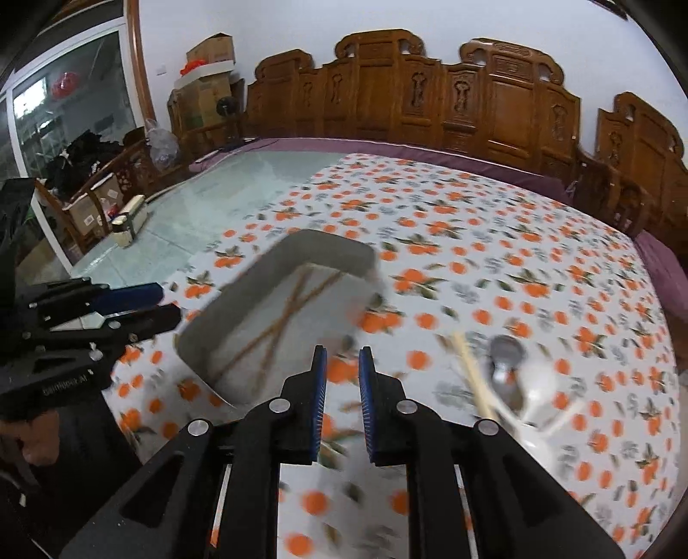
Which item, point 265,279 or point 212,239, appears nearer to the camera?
point 265,279

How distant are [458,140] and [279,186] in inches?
37.25

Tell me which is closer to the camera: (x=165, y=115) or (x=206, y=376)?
(x=206, y=376)

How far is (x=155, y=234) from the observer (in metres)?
0.508

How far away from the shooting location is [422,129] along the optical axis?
1.086 meters

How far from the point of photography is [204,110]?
1.382 m

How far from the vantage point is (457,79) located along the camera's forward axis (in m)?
0.864

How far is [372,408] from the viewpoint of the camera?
0.262 feet

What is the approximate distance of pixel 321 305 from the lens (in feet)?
0.974

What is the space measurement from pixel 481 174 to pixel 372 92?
75.6cm

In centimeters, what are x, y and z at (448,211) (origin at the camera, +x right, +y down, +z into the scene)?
(18.9, -14.0, 43.1)

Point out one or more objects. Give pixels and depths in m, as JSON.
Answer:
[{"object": "loose utensils", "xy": [503, 379], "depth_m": 0.211}]

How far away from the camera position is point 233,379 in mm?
238

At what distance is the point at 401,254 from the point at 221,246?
0.293 m

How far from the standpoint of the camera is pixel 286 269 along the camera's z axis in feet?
1.090

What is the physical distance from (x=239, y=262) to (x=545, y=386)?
1.352 ft

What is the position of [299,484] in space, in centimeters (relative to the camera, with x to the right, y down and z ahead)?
(-3.4, 15.3, 16.6)

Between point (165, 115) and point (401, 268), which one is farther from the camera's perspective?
point (165, 115)
